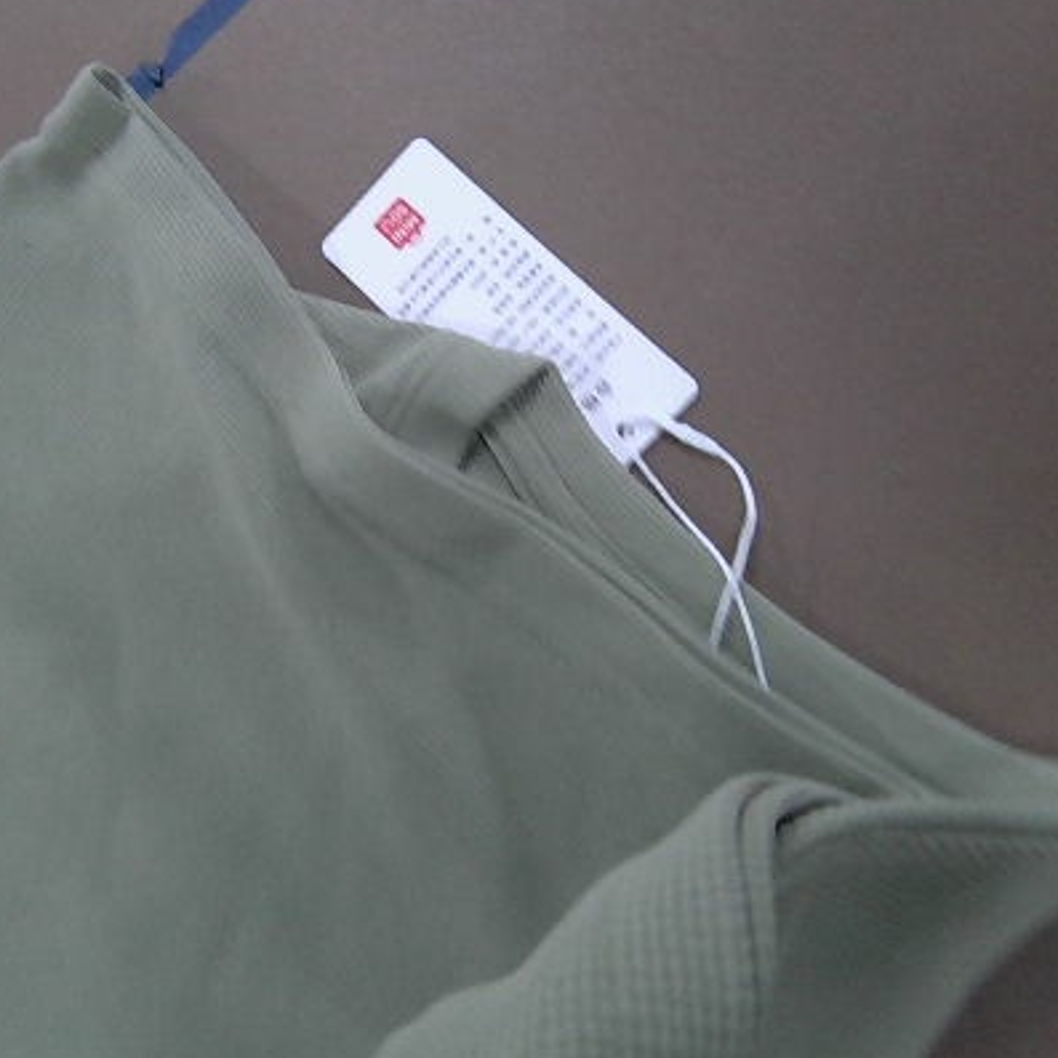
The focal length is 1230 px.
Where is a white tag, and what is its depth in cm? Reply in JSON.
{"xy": [427, 243], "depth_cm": 32.4}
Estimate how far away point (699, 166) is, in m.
0.31
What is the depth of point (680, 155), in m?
0.31
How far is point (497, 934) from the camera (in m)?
0.29
